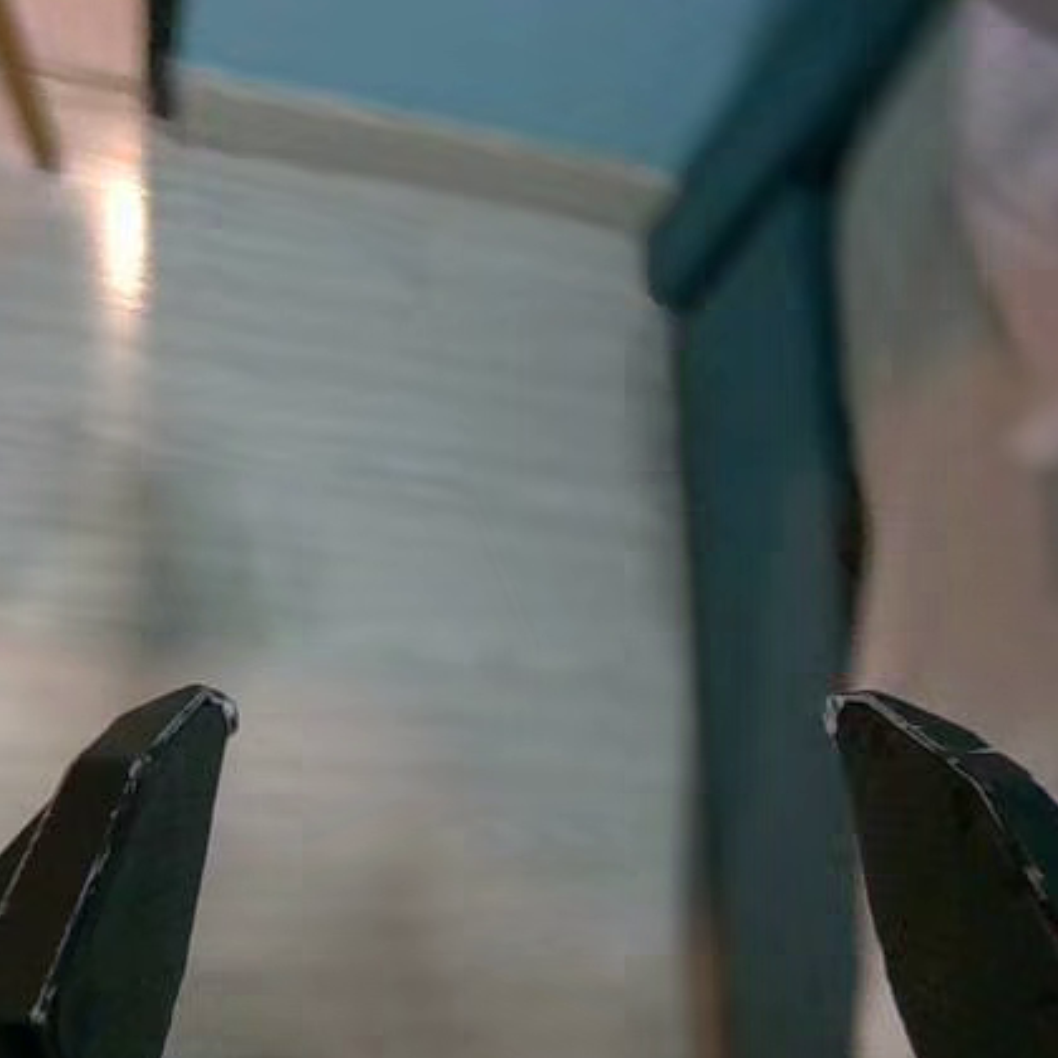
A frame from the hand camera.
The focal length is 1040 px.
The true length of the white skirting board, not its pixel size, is 412mm.
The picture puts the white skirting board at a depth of 841mm.
